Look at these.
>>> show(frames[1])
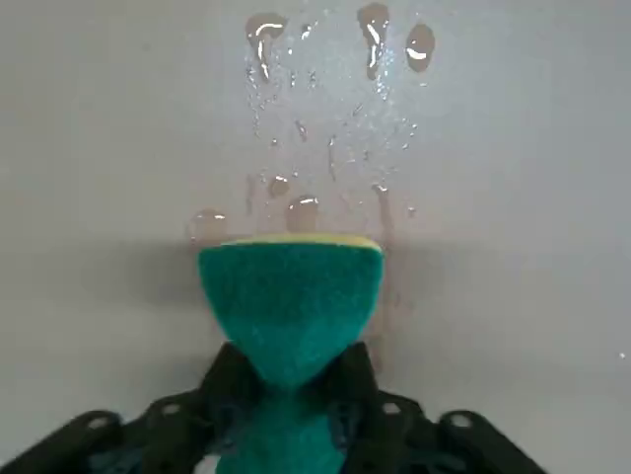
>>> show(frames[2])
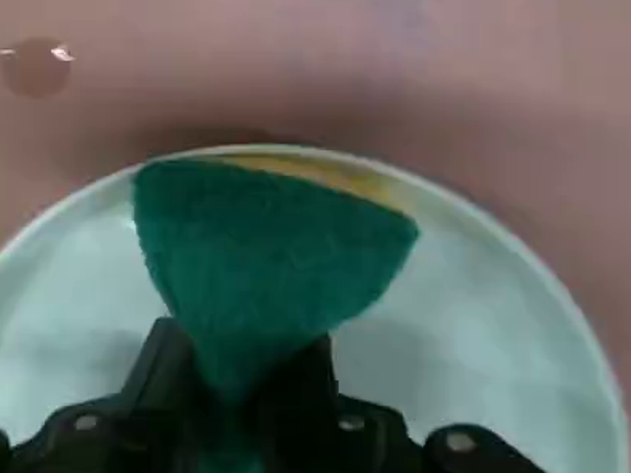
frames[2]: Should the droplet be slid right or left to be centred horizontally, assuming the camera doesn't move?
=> right
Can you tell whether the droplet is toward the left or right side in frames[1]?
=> right
